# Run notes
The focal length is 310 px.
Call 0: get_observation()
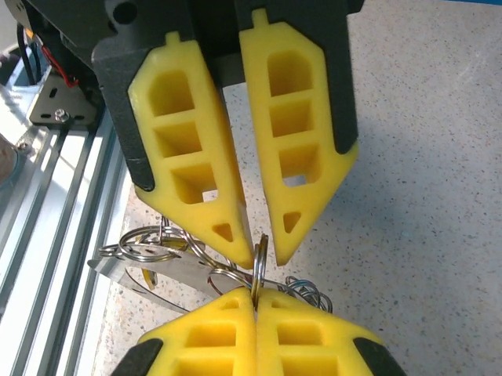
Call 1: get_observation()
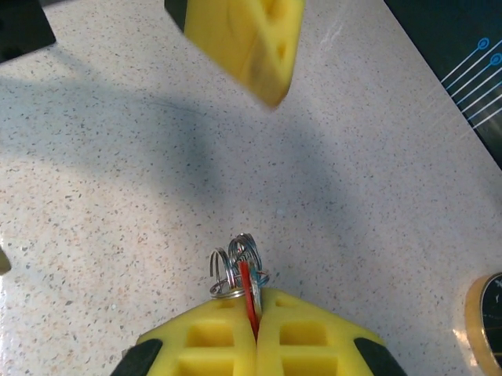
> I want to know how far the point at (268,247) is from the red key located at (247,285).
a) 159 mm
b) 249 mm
b)
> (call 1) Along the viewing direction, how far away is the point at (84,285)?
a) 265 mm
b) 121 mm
a)
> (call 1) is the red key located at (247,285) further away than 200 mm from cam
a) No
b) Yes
a)
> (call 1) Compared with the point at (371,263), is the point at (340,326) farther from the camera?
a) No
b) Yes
a)
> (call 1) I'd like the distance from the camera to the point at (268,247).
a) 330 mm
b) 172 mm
a)
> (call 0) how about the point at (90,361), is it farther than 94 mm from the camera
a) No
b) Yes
b)
